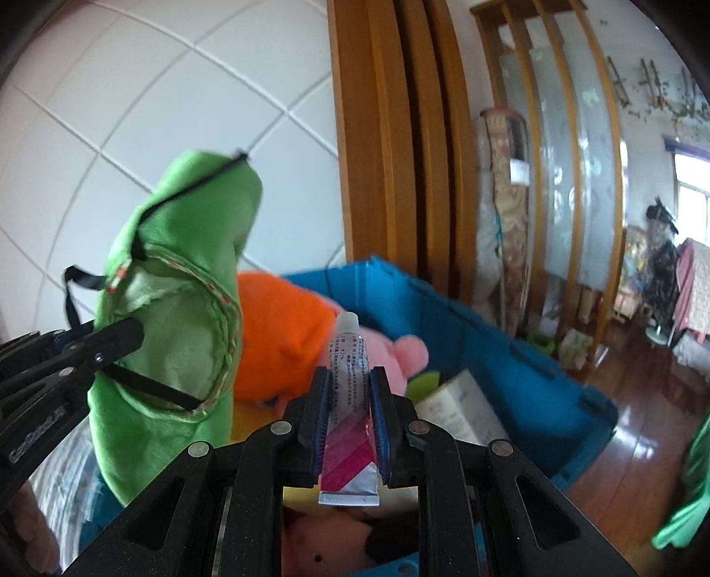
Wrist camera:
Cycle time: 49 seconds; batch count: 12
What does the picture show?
A gripper holds a white and pink tube over a blue bin of soft toys and other items, with a green fabric item held up at the left and a room behind.

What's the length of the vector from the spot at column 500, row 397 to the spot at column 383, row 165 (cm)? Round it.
Looks like 69 cm.

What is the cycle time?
49 seconds

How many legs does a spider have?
A spider has eight legs.

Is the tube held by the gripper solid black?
No, the tube is white and pink.

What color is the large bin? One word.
Blue

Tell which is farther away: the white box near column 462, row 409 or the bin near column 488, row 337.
I think the bin.

